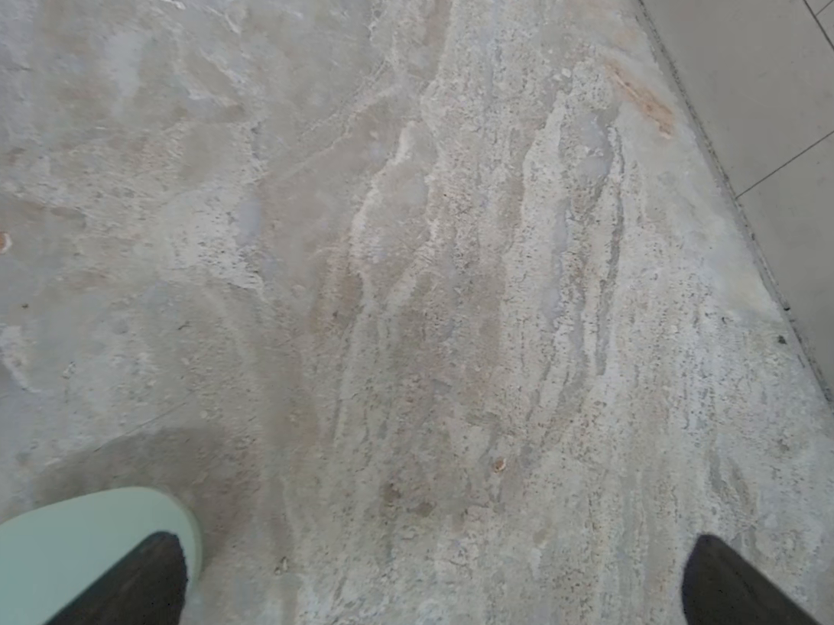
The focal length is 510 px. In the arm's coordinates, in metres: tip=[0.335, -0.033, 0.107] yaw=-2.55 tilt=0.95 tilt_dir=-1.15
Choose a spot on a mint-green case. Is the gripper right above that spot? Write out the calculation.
Mint-green case: pixel (48, 570)
Going straight down, the gripper lands at: (360, 549)
Offset right in the image ≈ -0.092 m
Offset up in the image ≈ -0.006 m
Image right, in the arm's axes = (cos(yaw), sin(yaw)) = (cos(-2.55), sin(-2.55)) = (-0.830, -0.558)
Image up, in the arm's axes = (-sin(yaw), cos(yaw)) = (0.558, -0.830)
Move = offset right × image right + offset up × image up = -0.092 × (-0.830, -0.558) + (-0.006) × (0.558, -0.830) = (0.073, 0.056) m
Goal = tip + move = (0.335, -0.033) + (0.073, 0.056) = (0.408, 0.023) m
Length of the move = √(0.073² + 0.056²) = 0.092 m
Lined up (within 0.02 m)? 0.092 ≥ 0.02, so no
